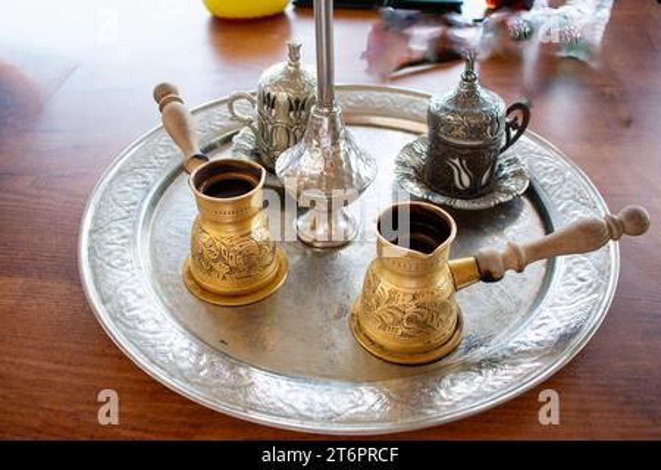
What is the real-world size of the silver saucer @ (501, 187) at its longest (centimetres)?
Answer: 10.6
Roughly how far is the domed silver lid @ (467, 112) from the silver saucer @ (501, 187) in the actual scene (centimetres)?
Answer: 7.7
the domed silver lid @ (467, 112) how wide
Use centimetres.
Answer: 6.5
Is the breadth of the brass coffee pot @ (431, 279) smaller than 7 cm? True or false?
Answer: false
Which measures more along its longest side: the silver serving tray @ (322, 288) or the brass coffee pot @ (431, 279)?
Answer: silver serving tray
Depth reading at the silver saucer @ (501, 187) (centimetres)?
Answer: 86.2
